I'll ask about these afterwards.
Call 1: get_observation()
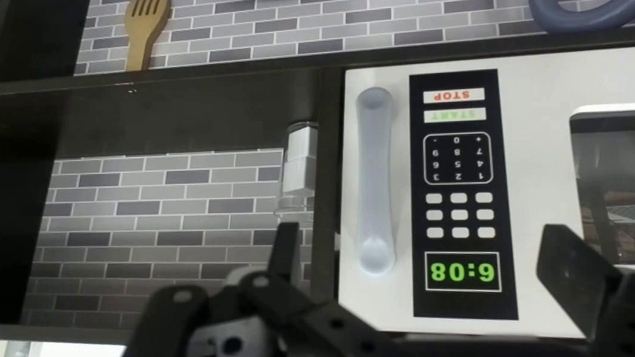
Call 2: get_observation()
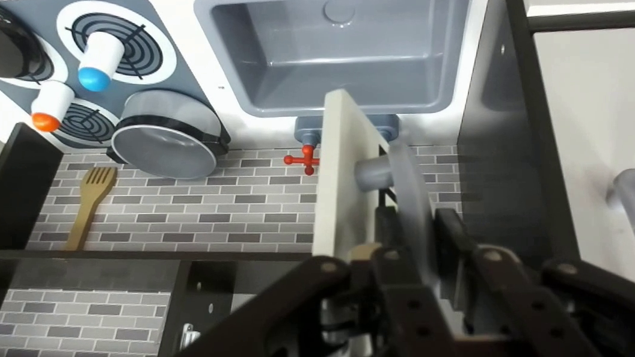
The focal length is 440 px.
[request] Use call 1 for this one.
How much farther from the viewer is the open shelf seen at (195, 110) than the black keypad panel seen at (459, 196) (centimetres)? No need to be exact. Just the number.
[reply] 10
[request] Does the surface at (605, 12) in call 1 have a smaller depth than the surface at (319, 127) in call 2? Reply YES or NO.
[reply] YES
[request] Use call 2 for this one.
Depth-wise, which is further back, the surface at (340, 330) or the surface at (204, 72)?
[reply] surface at (204, 72)
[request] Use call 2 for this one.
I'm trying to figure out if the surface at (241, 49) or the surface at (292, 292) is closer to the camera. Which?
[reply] surface at (292, 292)
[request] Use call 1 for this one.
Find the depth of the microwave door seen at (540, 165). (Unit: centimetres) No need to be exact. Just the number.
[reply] 22
